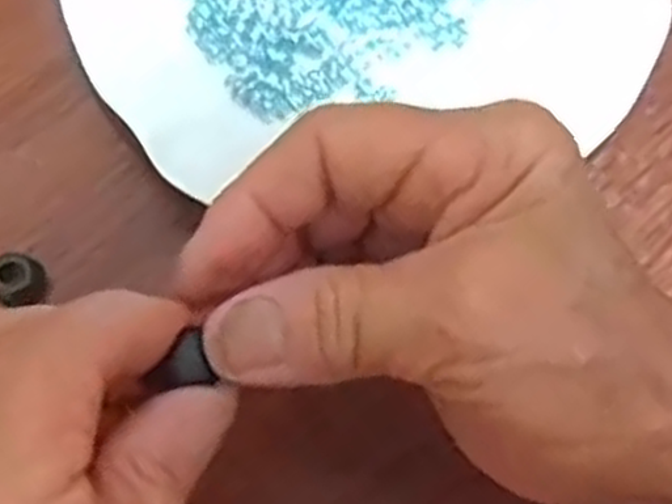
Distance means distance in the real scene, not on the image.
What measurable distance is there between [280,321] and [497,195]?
0.168ft

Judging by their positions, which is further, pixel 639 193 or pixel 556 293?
pixel 639 193

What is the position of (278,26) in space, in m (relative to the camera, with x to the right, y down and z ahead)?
(-0.019, -0.072, 0.306)

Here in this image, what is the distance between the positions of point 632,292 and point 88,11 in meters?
0.187

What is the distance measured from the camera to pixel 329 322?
7.79 inches

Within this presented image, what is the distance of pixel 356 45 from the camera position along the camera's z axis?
1.006 feet

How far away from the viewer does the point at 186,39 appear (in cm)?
30.0

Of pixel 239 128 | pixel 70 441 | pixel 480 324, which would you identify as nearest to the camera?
pixel 70 441

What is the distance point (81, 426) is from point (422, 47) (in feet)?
0.629

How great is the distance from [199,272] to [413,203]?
0.047 meters

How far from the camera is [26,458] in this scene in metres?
0.146

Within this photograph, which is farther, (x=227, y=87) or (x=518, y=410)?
(x=227, y=87)

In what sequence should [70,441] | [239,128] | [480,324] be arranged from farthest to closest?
[239,128]
[480,324]
[70,441]

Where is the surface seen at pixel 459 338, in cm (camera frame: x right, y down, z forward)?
(2.3, 1.6, 18.2)

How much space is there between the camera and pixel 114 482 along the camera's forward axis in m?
0.180

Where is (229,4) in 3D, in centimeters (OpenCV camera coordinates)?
(-3.4, -8.0, 30.6)

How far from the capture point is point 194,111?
0.287 meters

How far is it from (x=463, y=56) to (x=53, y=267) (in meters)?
0.144

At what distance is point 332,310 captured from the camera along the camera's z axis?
19.8 cm

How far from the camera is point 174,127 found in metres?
0.281

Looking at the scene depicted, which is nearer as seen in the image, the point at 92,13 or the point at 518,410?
the point at 518,410

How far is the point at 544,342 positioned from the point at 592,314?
0.037ft

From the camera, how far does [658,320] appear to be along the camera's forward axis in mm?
191
